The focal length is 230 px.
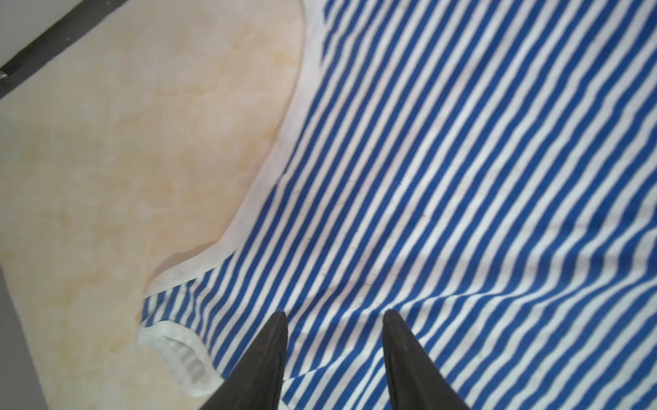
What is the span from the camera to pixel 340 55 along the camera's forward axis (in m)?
0.139

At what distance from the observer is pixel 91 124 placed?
179mm

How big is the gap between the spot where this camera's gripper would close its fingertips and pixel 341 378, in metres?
0.080

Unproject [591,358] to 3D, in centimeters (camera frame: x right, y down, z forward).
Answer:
(13.6, 8.0, 12.0)

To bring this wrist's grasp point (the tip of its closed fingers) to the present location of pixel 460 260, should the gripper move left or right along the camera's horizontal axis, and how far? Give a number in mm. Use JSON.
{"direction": "right", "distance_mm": 74}

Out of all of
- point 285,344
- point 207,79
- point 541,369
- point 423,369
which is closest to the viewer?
point 423,369

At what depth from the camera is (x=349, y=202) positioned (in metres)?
0.142

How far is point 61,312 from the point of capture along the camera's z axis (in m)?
0.194

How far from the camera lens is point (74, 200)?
0.186 m

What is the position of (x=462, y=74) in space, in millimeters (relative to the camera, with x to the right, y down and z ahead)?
(72, -63, 126)

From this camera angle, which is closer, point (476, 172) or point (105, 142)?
point (476, 172)

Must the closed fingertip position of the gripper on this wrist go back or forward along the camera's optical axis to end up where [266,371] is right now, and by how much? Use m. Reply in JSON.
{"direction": "back", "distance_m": 0.024}

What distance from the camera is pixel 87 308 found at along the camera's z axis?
0.188 metres

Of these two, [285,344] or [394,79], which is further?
[394,79]

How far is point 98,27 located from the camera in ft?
0.571

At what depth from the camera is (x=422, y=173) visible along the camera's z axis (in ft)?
0.435

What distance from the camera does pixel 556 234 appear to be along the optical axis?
4.76 inches

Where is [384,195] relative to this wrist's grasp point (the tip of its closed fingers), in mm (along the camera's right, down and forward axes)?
(32, -51, 43)

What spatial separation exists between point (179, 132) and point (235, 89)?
0.051m

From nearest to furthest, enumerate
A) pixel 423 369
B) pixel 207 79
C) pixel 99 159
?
pixel 423 369 < pixel 207 79 < pixel 99 159

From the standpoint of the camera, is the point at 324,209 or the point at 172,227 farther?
the point at 172,227

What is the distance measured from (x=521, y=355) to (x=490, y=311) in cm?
2.7

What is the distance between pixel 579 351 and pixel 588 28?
0.512 feet

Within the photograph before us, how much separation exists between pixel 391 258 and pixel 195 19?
19.8cm

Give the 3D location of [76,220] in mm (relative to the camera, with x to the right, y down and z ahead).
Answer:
(-208, 19, 186)

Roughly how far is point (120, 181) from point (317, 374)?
19.6cm

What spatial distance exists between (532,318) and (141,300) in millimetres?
262
